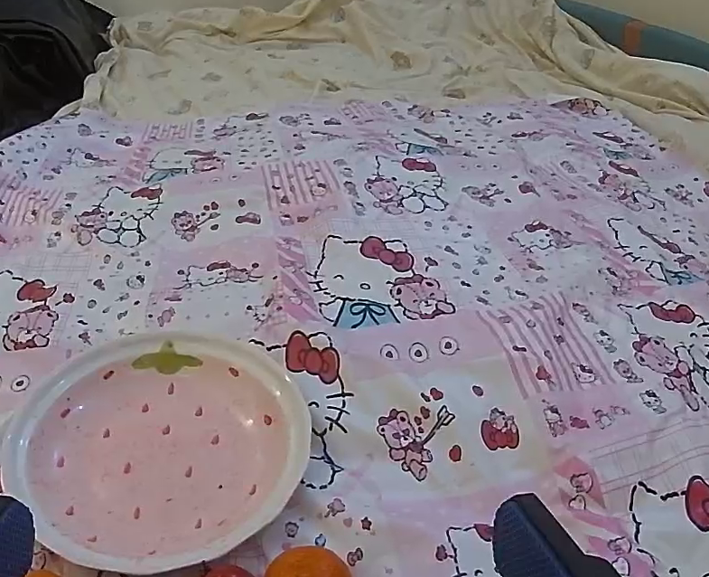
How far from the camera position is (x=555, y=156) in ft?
2.454

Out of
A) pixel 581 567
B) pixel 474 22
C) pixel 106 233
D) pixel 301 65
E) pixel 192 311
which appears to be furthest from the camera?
pixel 474 22

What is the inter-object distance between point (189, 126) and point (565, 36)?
94.6 centimetres

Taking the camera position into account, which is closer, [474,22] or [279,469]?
[279,469]

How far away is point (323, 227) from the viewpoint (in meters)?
0.556

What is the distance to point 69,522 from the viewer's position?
0.911ft

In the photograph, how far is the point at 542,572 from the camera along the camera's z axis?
3.47 inches

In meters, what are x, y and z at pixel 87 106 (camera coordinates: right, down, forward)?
(-0.459, -0.335, 0.871)

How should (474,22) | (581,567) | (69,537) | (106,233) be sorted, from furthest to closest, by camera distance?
(474,22) > (106,233) > (69,537) > (581,567)

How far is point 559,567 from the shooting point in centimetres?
8.4

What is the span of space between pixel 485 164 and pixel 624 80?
0.513 m

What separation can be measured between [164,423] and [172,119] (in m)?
0.706

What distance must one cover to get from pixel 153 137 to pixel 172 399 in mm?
580

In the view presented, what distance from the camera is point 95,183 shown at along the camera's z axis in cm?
64.3

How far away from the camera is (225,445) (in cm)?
34.9

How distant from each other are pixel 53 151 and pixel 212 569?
650mm

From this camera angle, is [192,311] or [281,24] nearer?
[192,311]

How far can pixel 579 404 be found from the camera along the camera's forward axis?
1.163ft

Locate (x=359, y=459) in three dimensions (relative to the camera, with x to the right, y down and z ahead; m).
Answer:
(0.004, 0.106, 0.337)

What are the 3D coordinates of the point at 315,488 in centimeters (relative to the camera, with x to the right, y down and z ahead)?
(-2.1, 11.7, 31.2)

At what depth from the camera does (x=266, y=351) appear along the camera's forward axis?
1.323ft

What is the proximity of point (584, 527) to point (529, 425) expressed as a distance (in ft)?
0.263

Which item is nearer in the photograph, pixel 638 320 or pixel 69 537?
pixel 69 537
